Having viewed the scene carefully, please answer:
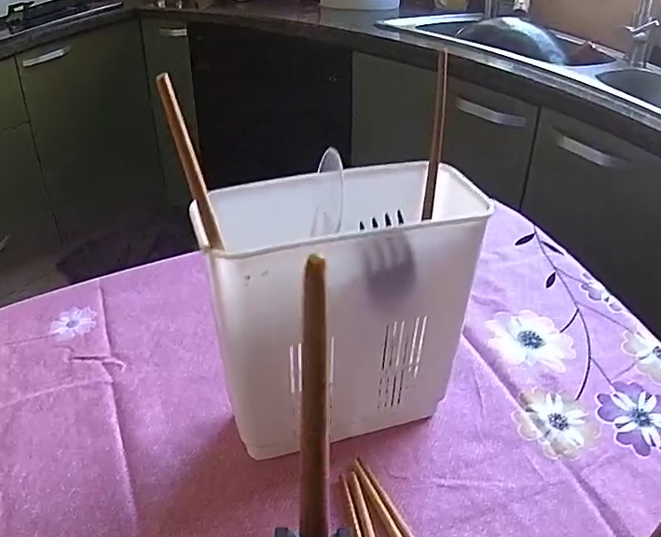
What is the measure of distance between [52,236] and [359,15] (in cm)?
118.9

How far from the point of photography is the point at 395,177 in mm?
322

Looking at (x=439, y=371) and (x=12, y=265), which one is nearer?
(x=439, y=371)

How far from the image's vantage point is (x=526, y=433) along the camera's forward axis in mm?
362

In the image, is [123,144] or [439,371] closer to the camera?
[439,371]

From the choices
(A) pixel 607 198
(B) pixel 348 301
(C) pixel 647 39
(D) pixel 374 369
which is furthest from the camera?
(C) pixel 647 39

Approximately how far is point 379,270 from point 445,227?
38 millimetres

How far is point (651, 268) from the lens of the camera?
77.4cm

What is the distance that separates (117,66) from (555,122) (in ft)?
4.426

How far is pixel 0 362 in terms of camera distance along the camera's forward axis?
0.417m

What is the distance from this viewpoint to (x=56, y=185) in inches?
65.69

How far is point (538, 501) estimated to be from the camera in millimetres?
319

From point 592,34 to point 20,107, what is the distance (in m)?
1.504

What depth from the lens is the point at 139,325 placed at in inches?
17.74

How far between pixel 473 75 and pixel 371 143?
0.302 m

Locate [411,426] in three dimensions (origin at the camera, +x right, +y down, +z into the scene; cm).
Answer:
(5.5, 10.4, 36.8)

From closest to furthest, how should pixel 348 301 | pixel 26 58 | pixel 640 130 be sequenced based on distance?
pixel 348 301
pixel 640 130
pixel 26 58

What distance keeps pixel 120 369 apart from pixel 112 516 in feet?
0.430

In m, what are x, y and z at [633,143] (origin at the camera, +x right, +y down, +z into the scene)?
(0.421, -0.199, 0.723)

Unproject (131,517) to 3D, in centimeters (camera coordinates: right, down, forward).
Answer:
(-12.0, 14.5, 30.4)

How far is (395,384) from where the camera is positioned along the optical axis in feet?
1.101

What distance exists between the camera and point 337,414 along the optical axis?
335 mm

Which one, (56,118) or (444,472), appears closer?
(444,472)
